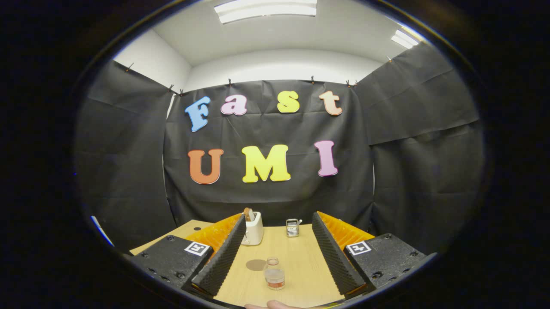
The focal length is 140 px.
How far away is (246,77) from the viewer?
124.4cm

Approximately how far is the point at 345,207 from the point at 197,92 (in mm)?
1891

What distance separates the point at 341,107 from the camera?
111.1cm

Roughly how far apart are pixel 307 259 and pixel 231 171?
2.769 ft

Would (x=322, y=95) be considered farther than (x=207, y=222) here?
Yes

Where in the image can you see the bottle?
(274, 273)

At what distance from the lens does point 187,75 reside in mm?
1328

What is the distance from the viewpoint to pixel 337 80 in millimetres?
1211

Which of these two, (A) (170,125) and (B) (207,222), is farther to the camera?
(A) (170,125)

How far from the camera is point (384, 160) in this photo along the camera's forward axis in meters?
0.88

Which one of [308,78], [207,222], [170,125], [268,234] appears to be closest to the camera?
[268,234]

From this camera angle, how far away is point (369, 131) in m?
1.01

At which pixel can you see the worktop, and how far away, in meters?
(300, 257), 0.479 meters

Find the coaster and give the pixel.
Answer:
(256, 265)

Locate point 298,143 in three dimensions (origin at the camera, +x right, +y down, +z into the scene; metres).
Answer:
(0.145, -0.135, 1.053)

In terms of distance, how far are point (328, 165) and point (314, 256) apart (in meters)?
0.73

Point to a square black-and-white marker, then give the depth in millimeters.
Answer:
[197, 248], 61 millimeters

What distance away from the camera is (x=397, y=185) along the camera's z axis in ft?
2.44

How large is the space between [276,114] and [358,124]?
718mm

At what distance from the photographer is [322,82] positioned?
1.18 m

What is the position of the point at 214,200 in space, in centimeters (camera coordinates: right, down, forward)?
(-50.3, 36.7, 97.3)
